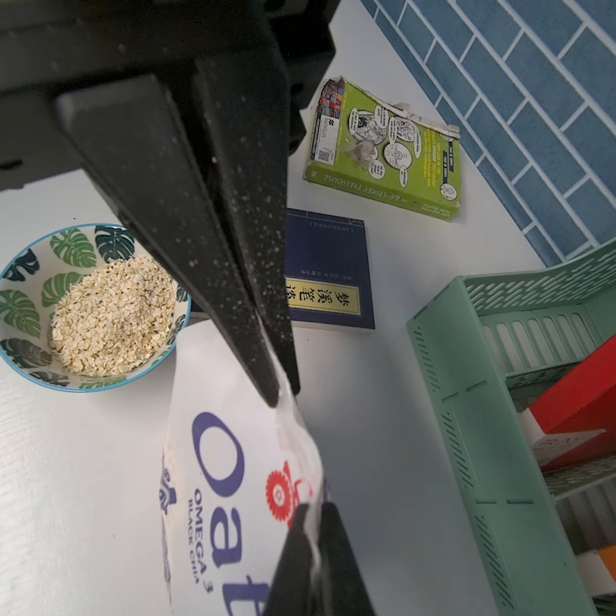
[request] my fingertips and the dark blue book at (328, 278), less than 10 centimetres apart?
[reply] Nope.
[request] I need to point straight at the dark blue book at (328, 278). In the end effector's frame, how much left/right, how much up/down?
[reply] Right: 1.9 centimetres; down: 3.9 centimetres.
